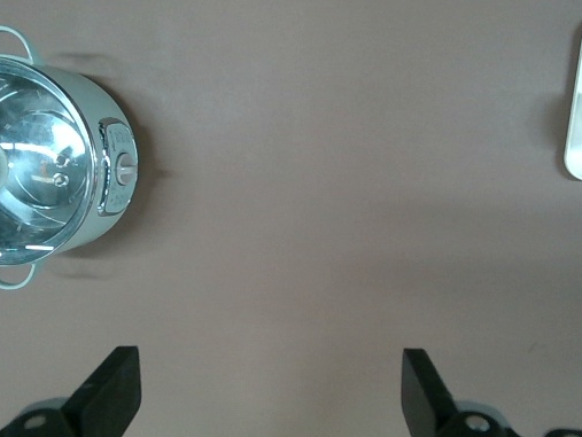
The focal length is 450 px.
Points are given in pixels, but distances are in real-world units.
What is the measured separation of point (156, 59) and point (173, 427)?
1.818 ft

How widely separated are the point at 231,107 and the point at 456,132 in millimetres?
313

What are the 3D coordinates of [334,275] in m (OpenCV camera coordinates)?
(0.063, 0.083, 0.647)

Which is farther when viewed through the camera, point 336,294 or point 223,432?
point 223,432

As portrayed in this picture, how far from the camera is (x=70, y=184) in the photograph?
582 millimetres

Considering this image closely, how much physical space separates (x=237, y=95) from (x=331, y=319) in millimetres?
349

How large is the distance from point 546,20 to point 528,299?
0.387 m

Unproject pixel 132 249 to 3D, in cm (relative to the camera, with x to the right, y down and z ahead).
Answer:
(-23.3, 4.5, 65.9)

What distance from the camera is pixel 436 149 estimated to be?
0.609 m

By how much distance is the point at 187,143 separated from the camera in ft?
2.061

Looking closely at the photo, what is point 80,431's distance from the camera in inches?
4.53

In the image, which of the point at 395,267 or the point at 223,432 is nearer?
the point at 395,267

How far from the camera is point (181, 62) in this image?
0.610 metres

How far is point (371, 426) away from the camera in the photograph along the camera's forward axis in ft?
2.239

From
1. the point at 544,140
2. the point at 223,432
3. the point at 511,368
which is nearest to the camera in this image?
the point at 544,140

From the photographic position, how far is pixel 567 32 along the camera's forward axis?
0.573m

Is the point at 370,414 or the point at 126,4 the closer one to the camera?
the point at 126,4

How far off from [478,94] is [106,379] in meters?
0.597

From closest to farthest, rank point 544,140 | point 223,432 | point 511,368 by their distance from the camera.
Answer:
1. point 544,140
2. point 511,368
3. point 223,432

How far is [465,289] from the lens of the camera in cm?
63.9

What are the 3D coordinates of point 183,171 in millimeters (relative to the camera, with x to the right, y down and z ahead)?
(-153, -67, 635)

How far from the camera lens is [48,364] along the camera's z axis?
2.287ft

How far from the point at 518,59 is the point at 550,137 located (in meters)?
0.115
